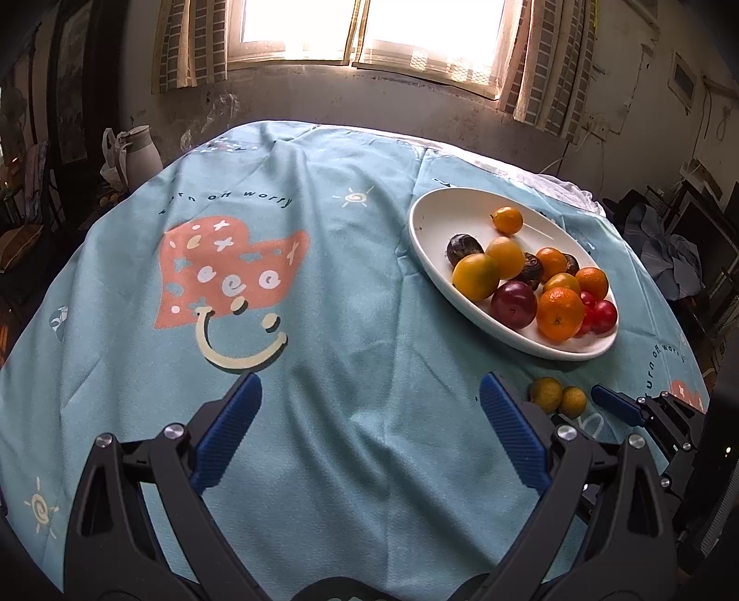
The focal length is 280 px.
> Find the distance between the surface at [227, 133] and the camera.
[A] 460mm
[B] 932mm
A
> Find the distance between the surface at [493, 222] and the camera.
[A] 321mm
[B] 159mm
A
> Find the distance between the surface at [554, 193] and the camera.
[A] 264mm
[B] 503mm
B
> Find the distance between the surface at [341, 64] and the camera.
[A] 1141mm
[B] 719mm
B
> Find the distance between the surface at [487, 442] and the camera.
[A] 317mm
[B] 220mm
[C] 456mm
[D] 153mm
D
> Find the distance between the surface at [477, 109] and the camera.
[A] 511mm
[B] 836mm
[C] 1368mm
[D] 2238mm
B
